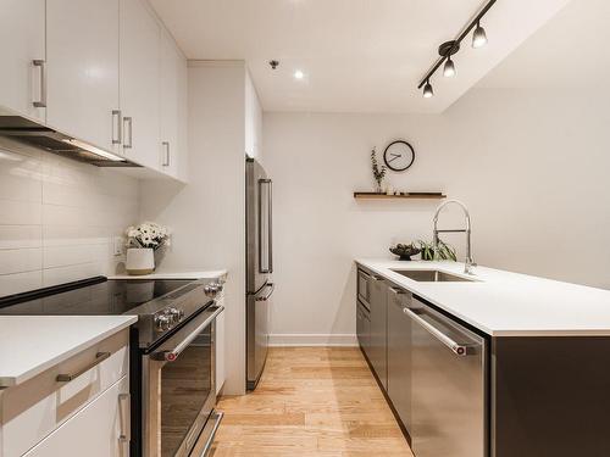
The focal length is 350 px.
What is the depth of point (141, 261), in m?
2.16
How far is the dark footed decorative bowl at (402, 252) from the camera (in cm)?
341.4
